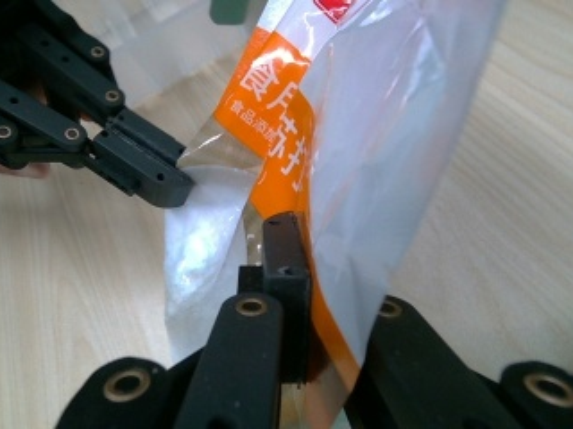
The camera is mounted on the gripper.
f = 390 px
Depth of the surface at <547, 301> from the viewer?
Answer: Estimated at 16.6 centimeters.
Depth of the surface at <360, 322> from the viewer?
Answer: Estimated at 6.3 centimeters.
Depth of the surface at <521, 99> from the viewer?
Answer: Estimated at 21.5 centimeters.
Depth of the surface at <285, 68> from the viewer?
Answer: Estimated at 10.9 centimeters.
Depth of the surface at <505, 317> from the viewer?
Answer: Estimated at 16.7 centimeters.
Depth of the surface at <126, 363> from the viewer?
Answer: Estimated at 5.8 centimeters.
